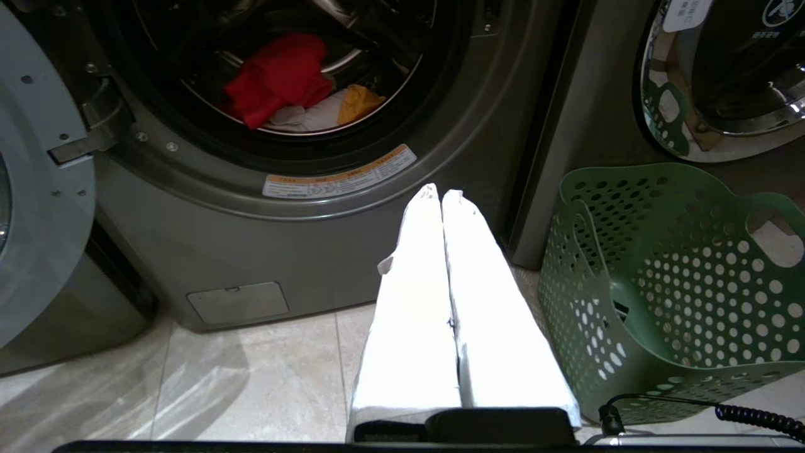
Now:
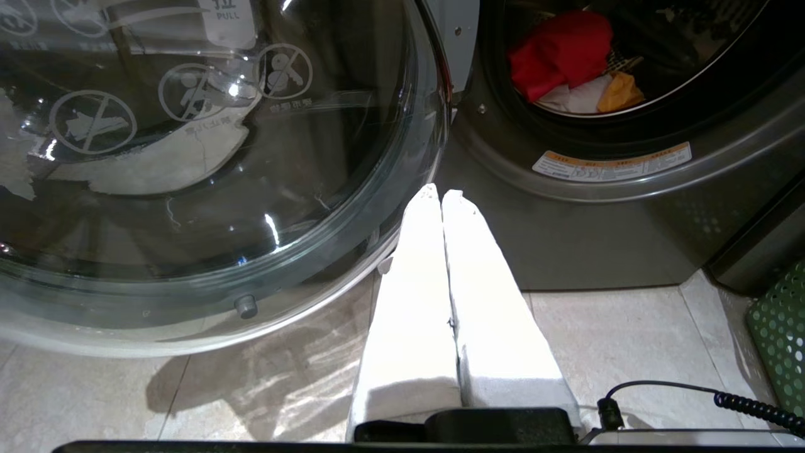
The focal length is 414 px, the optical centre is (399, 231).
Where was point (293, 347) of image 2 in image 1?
[66, 431]
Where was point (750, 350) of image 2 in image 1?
[544, 324]
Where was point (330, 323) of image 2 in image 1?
[115, 392]
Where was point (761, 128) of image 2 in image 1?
[462, 120]
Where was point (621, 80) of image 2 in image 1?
[355, 92]
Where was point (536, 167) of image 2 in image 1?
[267, 193]
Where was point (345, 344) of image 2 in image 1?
[131, 411]
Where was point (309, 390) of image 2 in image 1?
out of view
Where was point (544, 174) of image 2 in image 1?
[280, 198]
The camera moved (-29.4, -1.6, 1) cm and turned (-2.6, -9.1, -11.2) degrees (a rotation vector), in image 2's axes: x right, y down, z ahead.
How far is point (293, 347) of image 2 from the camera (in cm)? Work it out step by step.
Match in image 1: (66, 431)
Lens distortion: small
Corrected for the turn = (66, 431) rotated by (2.6, 9.1, 11.2) degrees = (141, 335)
Shift in x = 141 − 293 = -152 px
Pixels from centre = 141 − 399 = -258 px
Depth = (focal length × move right − pixels from centre × move ahead) / shift = (414 × (-29.4) − (-258) × 1) / (-152) = (-12171.6 − (-258)) / (-152) = -11913.6 / (-152) = 78.4 cm
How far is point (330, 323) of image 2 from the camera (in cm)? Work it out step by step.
Match in image 1: (115, 392)
Lens distortion: small
Corrected for the turn = (115, 392) rotated by (2.6, 9.1, 11.2) degrees = (185, 311)
Shift in x = 185 − 330 = -145 px
Pixels from centre = 185 − 399 = -214 px
Depth = (focal length × move right − pixels from centre × move ahead) / shift = (414 × (-29.4) − (-214) × 1) / (-145) = (-12171.6 − (-214)) / (-145) = -11957.6 / (-145) = 82.5 cm
